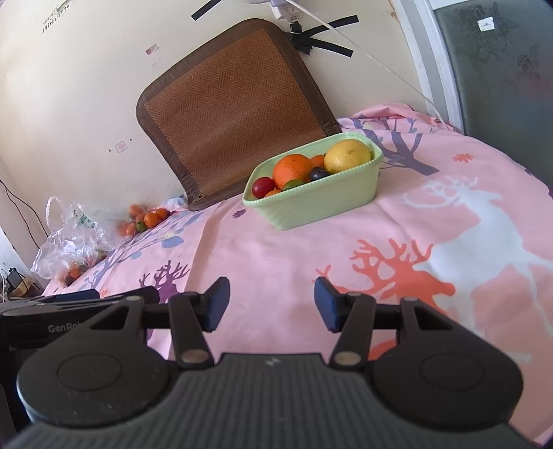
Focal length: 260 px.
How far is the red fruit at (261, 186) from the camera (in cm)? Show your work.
True span ≈ 3.1 cm
Edges: (252, 194), (272, 179)
Apparent span = √((272 − 252)² + (194 − 179)²) = 25 px
Depth = focal length × true span ÷ apparent span = 260 × 3.1 ÷ 25 = 32.2 cm
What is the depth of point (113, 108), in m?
0.52
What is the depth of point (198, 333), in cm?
6.8
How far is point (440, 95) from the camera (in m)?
0.45
